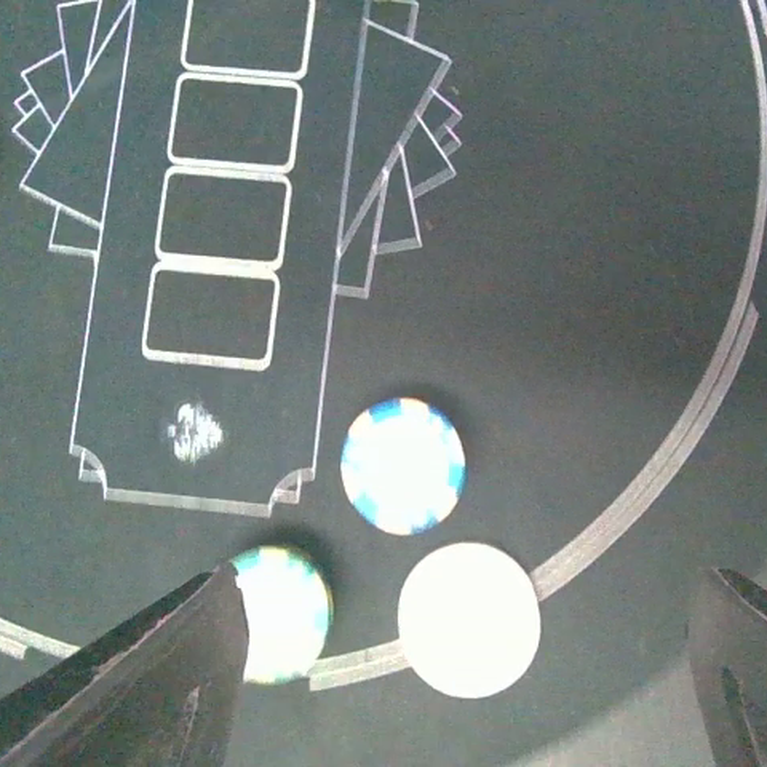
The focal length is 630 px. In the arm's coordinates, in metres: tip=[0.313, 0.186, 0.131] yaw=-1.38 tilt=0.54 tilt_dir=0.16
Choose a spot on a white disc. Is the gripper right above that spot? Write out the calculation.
White disc: at (467, 600)
Going straight down, the gripper lands at: (457, 514)
Error right in the picture ≈ 0.003 m
Error up in the picture ≈ -0.028 m
Picture right, in the arm's axes = (cos(yaw), sin(yaw)) = (cos(-1.38), sin(-1.38)) = (0.190, -0.982)
Picture up, in the arm's axes = (-sin(yaw), cos(yaw)) = (0.982, 0.190)
Move = error right · picture right + error up · picture up = 0.003 · (0.190, -0.982) + (-0.028) · (0.982, 0.190) = (-0.027, -0.008) m
Target = tip + move = (0.313, 0.186) + (-0.027, -0.008) = (0.286, 0.178) m
Distance to move = √((-0.027)² + (-0.008)²) = 0.028 m
Lined up (within 0.02 m)? 0.028 ≥ 0.02, so no
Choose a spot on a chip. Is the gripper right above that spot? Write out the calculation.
Chip: at (403, 462)
Going straight down, the gripper lands at: (457, 514)
Error right in the picture ≈ -0.018 m
Error up in the picture ≈ 0.018 m
Picture right, in the arm's axes = (cos(yaw), sin(yaw)) = (cos(-1.38), sin(-1.38)) = (0.190, -0.982)
Picture up, in the arm's axes = (-sin(yaw), cos(yaw)) = (0.982, 0.190)
Move = error right · picture right + error up · picture up = -0.018 · (0.190, -0.982) + 0.018 · (0.982, 0.190) = (0.014, 0.021) m
Target = tip + move = (0.313, 0.186) + (0.014, 0.021) = (0.327, 0.207) m
Distance to move = √(0.014² + 0.021²) = 0.025 m
Lined up (within 0.02 m)? 0.025 ≥ 0.02, so no
